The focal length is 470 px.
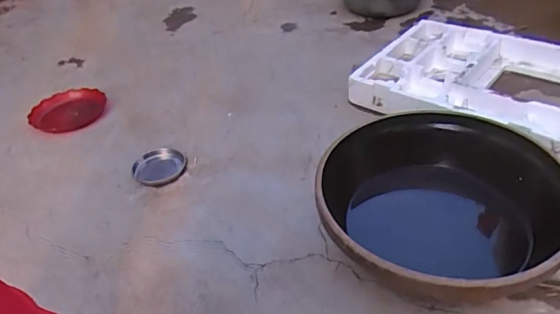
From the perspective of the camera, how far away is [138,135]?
4.625ft

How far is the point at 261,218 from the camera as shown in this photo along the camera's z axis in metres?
1.057

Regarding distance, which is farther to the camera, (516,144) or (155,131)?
(155,131)

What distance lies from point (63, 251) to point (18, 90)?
97.0cm

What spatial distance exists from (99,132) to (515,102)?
1167 mm

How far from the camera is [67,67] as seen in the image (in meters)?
1.829

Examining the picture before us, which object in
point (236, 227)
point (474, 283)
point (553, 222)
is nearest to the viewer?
point (474, 283)

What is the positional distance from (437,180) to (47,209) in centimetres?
94.5

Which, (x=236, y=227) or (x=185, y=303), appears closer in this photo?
(x=185, y=303)

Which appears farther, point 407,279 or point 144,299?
point 144,299

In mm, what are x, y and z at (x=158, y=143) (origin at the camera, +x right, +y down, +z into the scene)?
(-348, -40, 1354)

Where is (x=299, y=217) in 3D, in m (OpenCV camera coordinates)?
(0.044, 0.133, 1.043)

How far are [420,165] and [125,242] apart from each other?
675mm

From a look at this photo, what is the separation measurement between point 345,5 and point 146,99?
1.058 metres

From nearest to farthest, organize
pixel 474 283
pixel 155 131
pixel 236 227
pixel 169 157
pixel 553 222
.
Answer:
pixel 474 283 < pixel 553 222 < pixel 236 227 < pixel 169 157 < pixel 155 131

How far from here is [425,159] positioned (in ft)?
3.410

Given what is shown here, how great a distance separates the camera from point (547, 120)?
1.125 m

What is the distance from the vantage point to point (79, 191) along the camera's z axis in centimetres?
122.1

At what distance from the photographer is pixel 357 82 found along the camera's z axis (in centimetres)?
134.7

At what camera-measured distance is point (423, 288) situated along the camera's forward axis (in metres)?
0.702

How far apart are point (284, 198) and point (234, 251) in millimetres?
186

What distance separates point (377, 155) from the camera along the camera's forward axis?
1065mm

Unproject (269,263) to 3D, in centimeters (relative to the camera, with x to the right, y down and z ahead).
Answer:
(-2.2, 21.5, 95.5)
